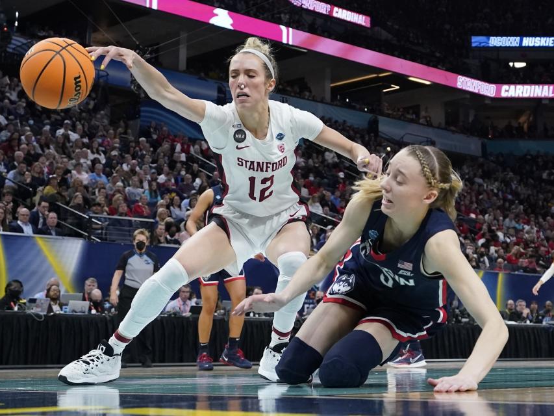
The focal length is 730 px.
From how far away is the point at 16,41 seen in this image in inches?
733

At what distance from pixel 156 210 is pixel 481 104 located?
2439 cm

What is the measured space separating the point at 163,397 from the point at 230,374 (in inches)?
110

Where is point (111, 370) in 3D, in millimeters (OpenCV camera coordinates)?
(-957, 940, 4192)

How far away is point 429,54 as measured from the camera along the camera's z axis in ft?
96.7

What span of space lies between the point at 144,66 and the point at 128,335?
1.56 m

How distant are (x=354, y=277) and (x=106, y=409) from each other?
1867mm

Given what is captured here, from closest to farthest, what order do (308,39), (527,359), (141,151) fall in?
1. (527,359)
2. (141,151)
3. (308,39)

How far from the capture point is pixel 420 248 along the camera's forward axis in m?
3.42

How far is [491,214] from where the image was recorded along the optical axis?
22.8 m

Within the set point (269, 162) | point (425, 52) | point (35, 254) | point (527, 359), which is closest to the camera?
point (269, 162)

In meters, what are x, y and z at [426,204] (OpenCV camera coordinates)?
(0.71, -0.02, 3.47)

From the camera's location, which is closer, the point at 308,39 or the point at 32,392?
the point at 32,392

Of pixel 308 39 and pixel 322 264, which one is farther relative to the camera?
pixel 308 39

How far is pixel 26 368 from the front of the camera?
803 cm

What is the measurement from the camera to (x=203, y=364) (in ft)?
23.1

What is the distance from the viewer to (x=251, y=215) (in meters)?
4.69

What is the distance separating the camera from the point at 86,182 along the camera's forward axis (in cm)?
1270

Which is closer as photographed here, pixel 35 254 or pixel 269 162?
pixel 269 162

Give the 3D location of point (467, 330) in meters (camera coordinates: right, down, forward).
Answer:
(3.40, 2.18, 13.04)

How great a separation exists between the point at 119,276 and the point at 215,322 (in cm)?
174

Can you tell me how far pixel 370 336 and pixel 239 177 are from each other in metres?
1.43

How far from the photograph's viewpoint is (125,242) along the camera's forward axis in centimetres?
1146
